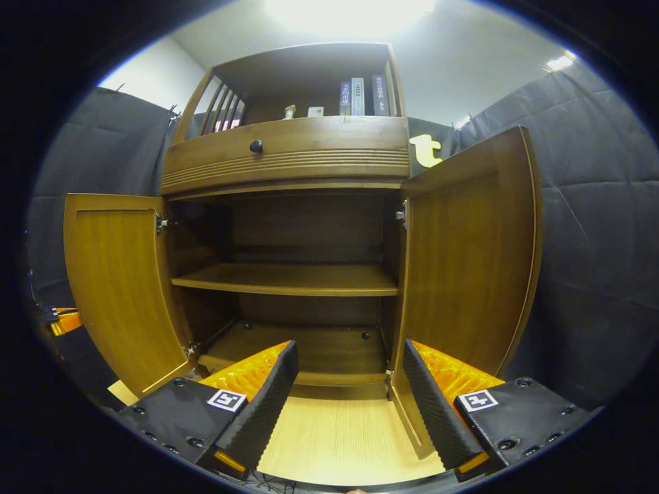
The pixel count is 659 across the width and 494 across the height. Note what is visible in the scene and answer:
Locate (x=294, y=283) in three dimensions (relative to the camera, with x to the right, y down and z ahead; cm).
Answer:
(-7.4, 8.6, 44.6)

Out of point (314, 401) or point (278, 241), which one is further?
point (278, 241)

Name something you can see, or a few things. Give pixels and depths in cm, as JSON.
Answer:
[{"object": "dark knob", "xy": [255, 145], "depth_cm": 34.4}, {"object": "shoe cabinet", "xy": [285, 151], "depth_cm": 35.7}]

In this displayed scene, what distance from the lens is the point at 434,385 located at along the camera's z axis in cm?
7.6

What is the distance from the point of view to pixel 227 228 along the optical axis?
2.359 ft

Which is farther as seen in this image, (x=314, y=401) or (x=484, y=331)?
(x=314, y=401)

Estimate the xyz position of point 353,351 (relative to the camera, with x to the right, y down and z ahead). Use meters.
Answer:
(0.065, 0.359, 0.595)

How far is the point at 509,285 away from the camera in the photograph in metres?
0.11

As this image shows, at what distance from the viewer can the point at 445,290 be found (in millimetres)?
214

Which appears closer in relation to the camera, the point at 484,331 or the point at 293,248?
the point at 484,331

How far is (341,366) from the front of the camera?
1.719ft

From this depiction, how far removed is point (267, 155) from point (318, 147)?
9.5cm

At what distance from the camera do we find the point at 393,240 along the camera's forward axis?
46.7cm

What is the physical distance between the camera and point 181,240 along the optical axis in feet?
1.59

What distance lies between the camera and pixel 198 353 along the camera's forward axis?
495 mm

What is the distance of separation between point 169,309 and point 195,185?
1.103ft

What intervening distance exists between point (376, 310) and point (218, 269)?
54.8 cm

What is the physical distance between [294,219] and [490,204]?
2.069 ft
